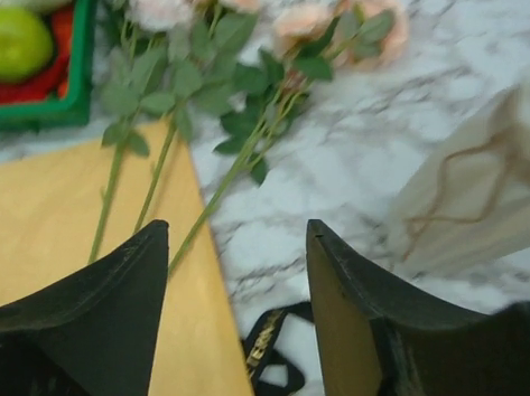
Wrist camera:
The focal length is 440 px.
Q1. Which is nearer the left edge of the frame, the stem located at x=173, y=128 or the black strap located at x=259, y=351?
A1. the stem

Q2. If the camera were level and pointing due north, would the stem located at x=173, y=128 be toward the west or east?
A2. west

